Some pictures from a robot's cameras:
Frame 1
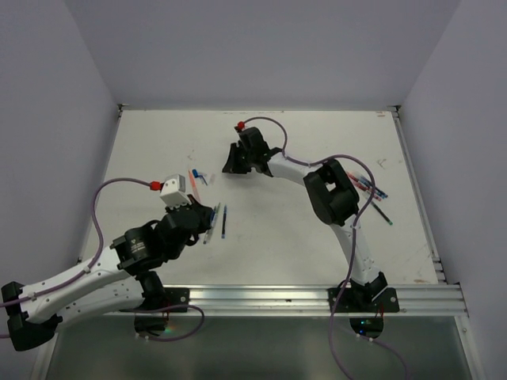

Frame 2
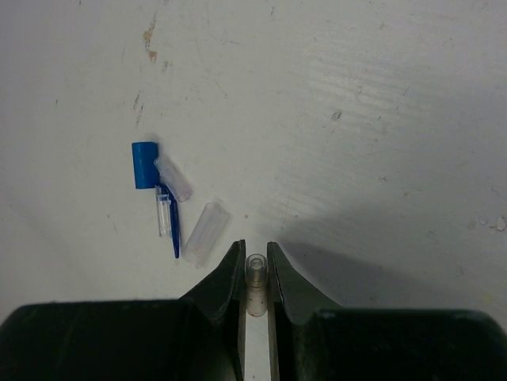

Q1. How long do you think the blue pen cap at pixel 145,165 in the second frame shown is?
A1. 3.0 centimetres

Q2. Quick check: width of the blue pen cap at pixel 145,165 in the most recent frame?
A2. 1.4 centimetres

